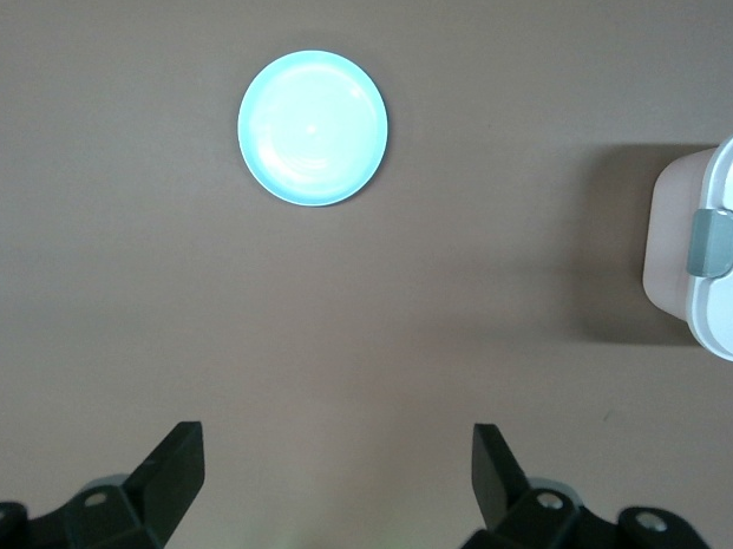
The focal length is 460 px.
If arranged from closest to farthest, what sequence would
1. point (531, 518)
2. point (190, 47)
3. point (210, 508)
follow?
1. point (531, 518)
2. point (190, 47)
3. point (210, 508)

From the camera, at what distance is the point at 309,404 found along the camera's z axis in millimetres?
636

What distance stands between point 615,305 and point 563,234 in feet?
0.391

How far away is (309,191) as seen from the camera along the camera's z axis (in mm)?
582

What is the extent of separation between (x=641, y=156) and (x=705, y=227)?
0.566 feet

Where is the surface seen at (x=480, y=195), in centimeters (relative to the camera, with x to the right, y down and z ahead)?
(14.6, -10.1, 58.4)

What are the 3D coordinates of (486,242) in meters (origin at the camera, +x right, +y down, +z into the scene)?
(0.156, -0.041, 0.593)

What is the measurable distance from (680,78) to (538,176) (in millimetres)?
202

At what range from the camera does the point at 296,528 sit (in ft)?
2.185

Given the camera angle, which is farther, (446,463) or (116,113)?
(446,463)

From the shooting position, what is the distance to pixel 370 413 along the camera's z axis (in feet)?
2.082

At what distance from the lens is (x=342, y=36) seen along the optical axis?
0.561m

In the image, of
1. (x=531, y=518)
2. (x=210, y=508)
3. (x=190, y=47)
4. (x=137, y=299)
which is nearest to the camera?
(x=531, y=518)

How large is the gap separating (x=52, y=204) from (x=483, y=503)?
0.673m

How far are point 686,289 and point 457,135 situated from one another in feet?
1.014

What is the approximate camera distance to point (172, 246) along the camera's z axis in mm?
608

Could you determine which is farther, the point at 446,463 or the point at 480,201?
the point at 446,463

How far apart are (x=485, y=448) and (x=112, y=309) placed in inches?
24.54

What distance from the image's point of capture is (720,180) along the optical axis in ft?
1.399

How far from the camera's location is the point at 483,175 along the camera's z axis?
22.85 inches

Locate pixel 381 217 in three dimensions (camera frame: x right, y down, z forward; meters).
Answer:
(0.020, -0.073, 0.593)

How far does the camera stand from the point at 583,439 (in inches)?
24.81
